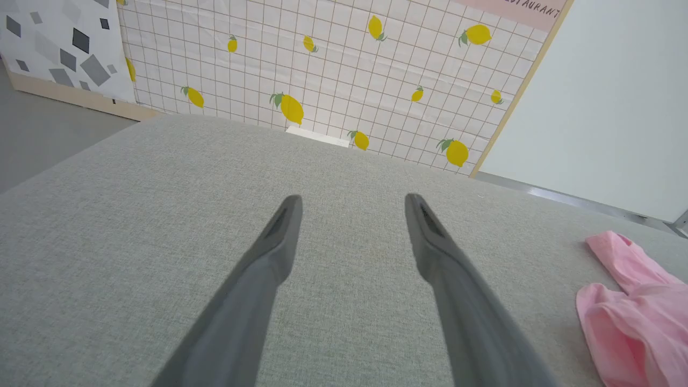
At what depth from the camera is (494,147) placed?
1065mm

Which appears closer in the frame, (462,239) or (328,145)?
(462,239)

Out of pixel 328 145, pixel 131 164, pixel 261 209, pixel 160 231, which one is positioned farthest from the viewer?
pixel 328 145

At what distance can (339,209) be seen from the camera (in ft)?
0.880

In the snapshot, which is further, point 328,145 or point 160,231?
point 328,145

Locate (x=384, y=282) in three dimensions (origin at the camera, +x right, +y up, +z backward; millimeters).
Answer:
(33, -79, -207)

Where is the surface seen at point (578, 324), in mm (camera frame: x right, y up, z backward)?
(201, -121, -213)

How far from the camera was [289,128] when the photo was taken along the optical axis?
91.2 centimetres

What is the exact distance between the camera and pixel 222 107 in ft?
2.989

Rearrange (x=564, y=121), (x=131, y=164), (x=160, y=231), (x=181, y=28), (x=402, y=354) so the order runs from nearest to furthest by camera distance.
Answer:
1. (x=402, y=354)
2. (x=160, y=231)
3. (x=131, y=164)
4. (x=181, y=28)
5. (x=564, y=121)

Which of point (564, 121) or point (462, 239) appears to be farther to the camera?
point (564, 121)

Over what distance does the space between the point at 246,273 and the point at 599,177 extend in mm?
1522

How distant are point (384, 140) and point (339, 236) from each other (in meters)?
0.721

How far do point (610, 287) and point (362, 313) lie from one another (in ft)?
0.914

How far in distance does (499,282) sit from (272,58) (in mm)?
823

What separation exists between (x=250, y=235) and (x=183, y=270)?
54 mm

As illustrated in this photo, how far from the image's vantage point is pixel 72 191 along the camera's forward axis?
0.226m

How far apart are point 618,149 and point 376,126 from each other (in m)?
1.012

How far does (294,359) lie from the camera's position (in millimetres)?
153

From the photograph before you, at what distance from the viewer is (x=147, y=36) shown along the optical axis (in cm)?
80.1

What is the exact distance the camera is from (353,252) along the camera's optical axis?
22.6 centimetres

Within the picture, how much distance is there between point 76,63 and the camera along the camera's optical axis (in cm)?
87.2

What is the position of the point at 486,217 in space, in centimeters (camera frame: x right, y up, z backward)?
(17.4, -4.2, -31.6)
